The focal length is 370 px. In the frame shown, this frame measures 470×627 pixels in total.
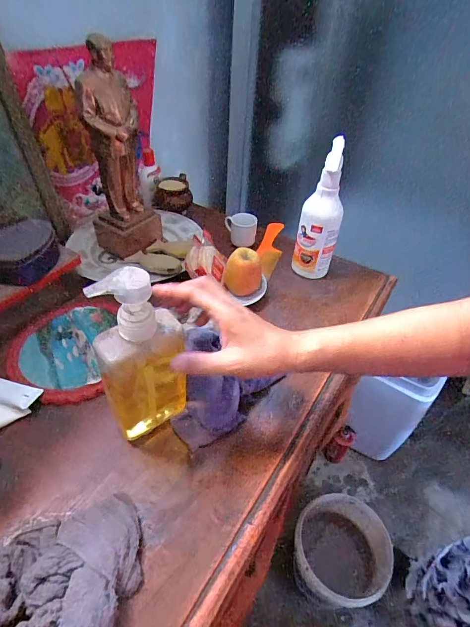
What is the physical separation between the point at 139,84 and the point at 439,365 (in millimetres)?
748

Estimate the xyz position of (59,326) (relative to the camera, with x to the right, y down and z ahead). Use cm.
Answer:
(-26.6, 2.0, 55.9)

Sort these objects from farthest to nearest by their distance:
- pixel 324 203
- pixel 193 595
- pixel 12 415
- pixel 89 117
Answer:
pixel 324 203
pixel 89 117
pixel 12 415
pixel 193 595

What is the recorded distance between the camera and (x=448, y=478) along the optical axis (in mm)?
1295

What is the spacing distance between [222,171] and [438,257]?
70.3cm

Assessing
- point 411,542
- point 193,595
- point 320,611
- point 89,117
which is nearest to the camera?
point 193,595

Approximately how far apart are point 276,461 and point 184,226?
496mm

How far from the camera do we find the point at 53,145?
2.209 ft

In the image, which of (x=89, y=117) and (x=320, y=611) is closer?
(x=89, y=117)

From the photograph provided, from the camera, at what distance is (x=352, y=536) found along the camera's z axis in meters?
1.093

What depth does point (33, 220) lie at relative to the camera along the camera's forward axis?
1.952 ft

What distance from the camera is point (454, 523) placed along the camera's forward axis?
125.1 cm

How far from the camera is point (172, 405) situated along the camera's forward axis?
45.5 centimetres

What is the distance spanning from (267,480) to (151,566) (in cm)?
14.4

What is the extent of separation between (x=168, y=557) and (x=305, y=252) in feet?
1.603

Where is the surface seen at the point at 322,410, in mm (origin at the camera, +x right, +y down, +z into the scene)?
(117, 130, 494)

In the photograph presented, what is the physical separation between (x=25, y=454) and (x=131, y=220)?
0.402 m

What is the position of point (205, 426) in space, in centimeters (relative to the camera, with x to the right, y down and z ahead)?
(-3.6, 13.7, 44.9)

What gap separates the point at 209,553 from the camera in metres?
0.362

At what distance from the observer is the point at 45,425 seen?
0.454 meters

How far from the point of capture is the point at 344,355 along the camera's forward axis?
39.5 cm

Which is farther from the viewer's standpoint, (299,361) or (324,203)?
(324,203)

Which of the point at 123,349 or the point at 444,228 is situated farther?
the point at 444,228
